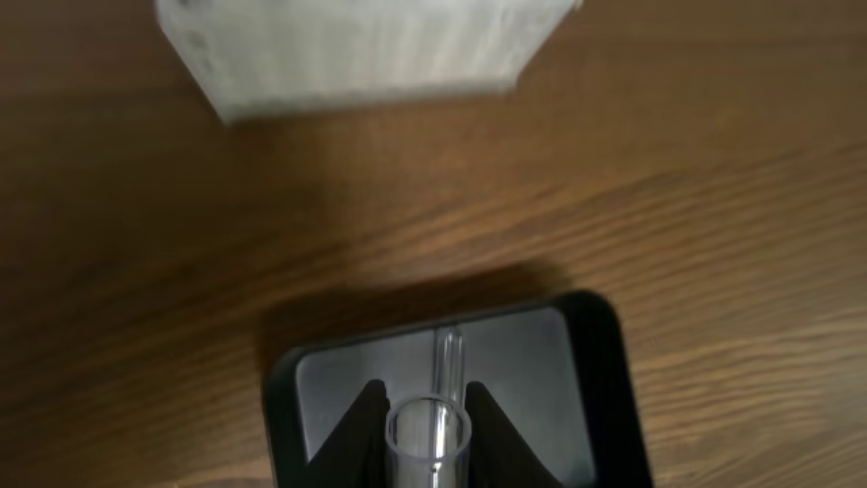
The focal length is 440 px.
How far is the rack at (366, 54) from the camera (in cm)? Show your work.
Physical span: about 18.9 cm
Edge pixels: (183, 61), (529, 61)
Span in the image = 529 - 183 = 346 px
Distance = focal length * physical span / span in the image = 440 * 18.9 / 346 = 24.0 cm
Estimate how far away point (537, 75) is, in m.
0.30
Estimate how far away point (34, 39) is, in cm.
24.1
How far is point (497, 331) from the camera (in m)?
0.26
